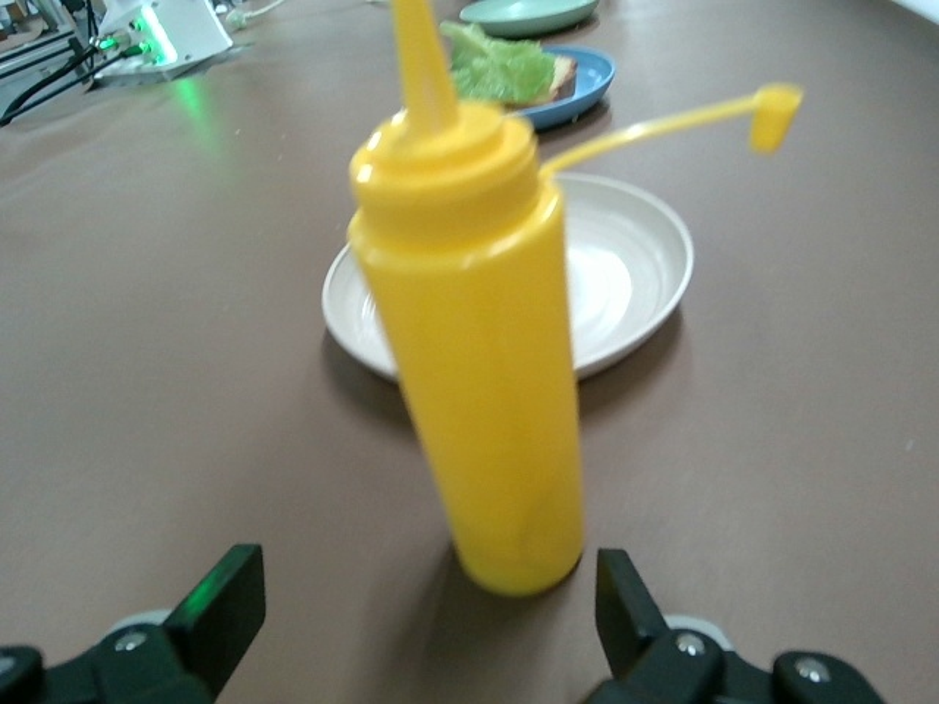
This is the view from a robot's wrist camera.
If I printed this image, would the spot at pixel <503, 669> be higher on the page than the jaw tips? No.
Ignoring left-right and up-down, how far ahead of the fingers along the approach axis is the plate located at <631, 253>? Around 7 inches forward.
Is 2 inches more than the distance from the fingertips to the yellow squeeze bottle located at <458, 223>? no
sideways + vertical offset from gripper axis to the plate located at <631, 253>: About 4 inches to the right and 4 inches up.
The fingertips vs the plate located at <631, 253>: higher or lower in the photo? The fingertips are lower in the photo.
